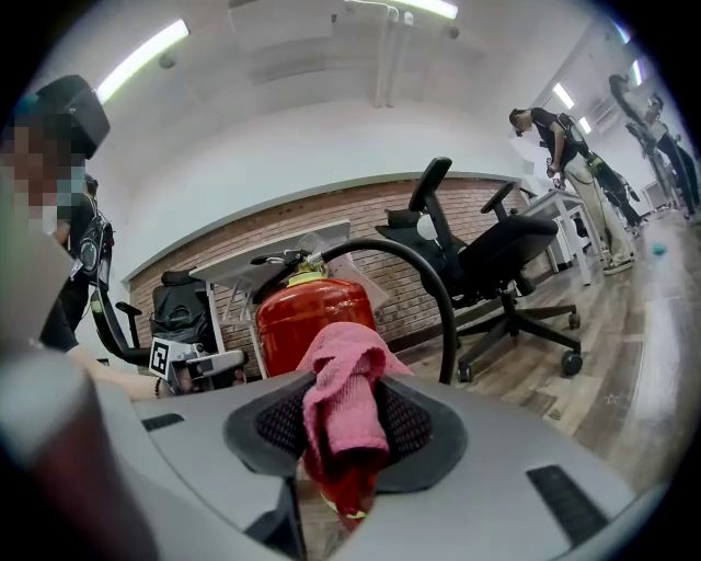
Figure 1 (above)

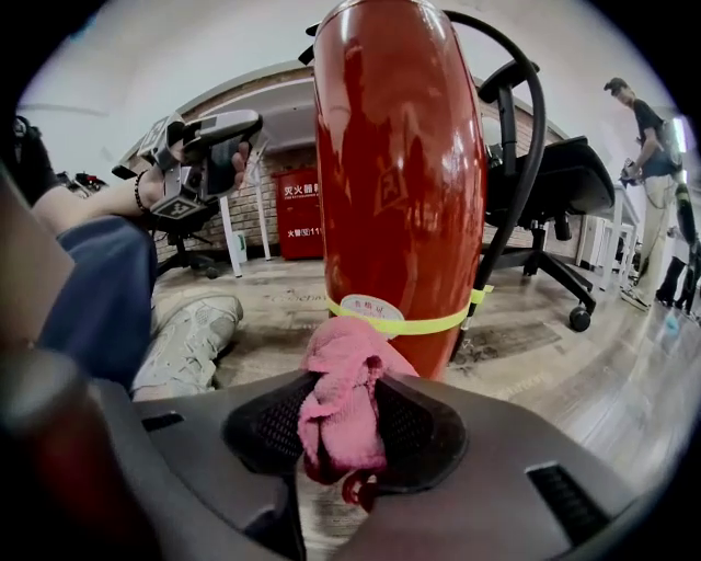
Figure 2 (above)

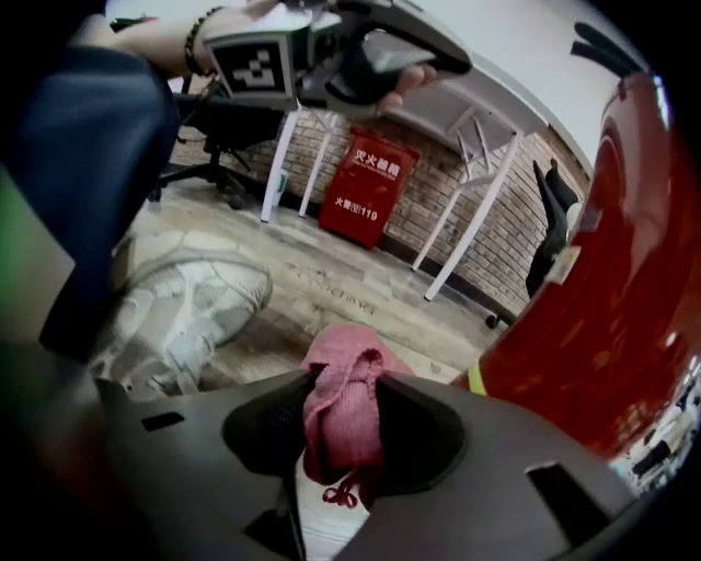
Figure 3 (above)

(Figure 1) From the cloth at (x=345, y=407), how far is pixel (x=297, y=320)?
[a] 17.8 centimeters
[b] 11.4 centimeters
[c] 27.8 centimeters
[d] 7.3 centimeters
[d]
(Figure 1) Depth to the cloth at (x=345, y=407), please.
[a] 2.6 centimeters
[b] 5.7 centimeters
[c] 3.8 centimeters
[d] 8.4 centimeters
[d]
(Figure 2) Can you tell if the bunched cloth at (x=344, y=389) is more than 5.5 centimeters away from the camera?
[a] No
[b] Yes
[b]
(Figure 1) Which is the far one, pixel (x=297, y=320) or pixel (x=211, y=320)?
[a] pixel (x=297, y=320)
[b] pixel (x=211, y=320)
[b]
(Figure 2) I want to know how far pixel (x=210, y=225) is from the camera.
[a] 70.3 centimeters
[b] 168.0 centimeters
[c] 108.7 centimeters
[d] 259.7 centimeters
[c]
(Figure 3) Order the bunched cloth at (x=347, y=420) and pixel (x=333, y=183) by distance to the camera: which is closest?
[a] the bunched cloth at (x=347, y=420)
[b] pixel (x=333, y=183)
[a]
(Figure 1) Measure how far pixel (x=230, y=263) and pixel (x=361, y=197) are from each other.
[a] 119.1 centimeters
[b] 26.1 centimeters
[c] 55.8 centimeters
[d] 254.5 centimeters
[a]
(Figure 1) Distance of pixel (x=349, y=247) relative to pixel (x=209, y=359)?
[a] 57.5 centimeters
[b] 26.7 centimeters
[b]
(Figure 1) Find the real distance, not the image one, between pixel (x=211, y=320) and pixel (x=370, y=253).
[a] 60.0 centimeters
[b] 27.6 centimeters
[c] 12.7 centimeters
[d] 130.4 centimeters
[d]
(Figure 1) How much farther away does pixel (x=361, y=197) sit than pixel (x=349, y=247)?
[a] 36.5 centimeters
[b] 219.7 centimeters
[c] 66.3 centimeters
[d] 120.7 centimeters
[d]
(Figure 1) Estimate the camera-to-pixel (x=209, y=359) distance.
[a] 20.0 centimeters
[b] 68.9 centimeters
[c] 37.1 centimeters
[a]
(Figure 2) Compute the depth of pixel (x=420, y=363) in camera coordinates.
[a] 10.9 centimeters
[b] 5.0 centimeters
[a]
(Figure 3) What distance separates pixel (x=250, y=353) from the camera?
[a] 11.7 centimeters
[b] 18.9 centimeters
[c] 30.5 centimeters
[b]
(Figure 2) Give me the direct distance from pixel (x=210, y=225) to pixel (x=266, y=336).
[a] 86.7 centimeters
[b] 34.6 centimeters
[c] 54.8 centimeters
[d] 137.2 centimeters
[d]
